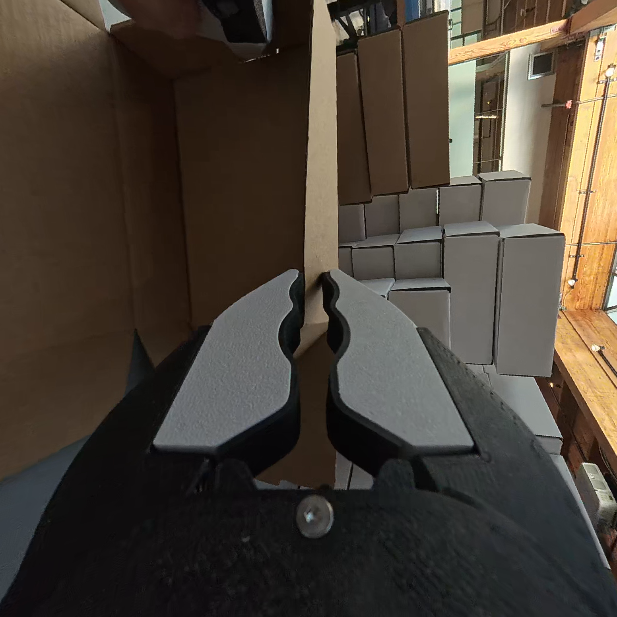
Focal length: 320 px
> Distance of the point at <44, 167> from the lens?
12.6 cm
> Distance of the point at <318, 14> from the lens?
12.6 cm
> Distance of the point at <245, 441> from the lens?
6.7 cm
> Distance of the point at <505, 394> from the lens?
39.8 cm
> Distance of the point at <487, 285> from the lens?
34.4 cm
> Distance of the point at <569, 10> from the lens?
441.5 cm
